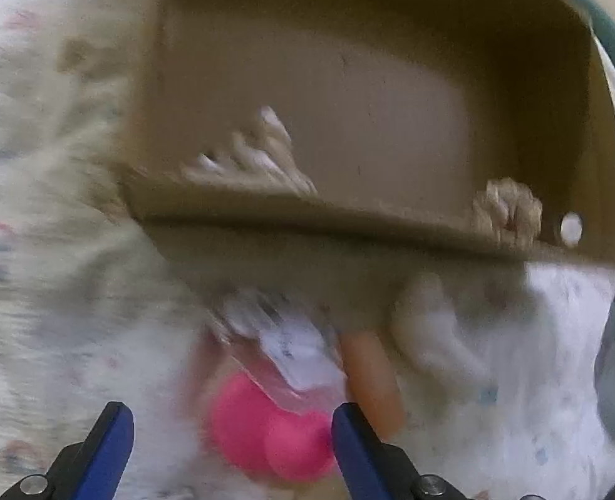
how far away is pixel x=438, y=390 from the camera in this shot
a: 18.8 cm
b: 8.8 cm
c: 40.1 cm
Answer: a
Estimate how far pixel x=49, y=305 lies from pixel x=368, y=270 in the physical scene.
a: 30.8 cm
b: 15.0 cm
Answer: b
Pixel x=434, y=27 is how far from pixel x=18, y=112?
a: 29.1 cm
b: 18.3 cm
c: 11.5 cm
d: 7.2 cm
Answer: a
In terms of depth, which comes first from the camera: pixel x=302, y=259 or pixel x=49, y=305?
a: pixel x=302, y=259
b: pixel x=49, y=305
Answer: b
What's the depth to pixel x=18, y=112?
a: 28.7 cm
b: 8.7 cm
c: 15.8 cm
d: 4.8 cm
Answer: c
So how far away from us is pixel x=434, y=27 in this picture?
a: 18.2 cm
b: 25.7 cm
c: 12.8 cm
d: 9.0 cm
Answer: b
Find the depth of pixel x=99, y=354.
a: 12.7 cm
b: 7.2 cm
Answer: a
